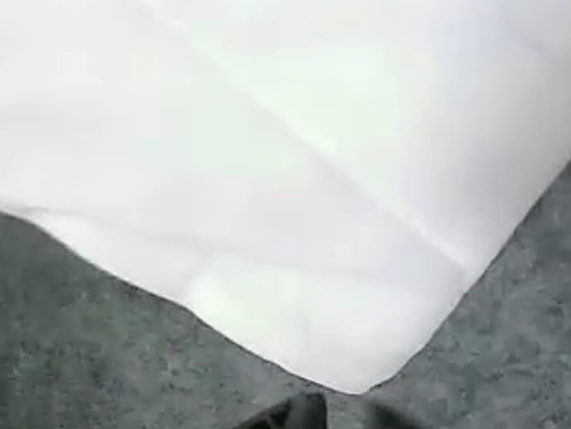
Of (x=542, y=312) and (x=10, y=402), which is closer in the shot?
(x=542, y=312)

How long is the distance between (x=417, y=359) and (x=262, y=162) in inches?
2.59

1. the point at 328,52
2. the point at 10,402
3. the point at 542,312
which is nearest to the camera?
the point at 328,52

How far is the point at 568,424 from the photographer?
0.206 m

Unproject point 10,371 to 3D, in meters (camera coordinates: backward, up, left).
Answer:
(-0.219, -0.040, 0.070)

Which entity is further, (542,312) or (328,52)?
(542,312)

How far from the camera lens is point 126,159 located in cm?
18.2

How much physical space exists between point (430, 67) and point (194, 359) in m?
0.095

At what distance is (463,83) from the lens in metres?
0.167

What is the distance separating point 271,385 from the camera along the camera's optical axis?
21.2 cm

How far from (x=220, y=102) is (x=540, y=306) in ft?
0.291

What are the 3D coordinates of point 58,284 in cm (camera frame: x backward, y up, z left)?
(-20.7, -1.7, 5.4)

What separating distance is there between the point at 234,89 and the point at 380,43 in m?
0.031

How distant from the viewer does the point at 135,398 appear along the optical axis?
0.218 meters

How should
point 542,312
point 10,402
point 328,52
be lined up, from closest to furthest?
point 328,52, point 542,312, point 10,402

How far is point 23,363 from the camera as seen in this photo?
21.8 cm

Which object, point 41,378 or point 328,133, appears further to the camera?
point 41,378

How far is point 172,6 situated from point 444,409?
116 mm

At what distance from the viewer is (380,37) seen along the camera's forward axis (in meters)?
0.167

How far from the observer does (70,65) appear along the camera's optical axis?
0.582ft

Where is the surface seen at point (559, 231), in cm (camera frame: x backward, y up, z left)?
(-18.5, -0.4, -6.3)

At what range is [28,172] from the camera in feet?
0.616
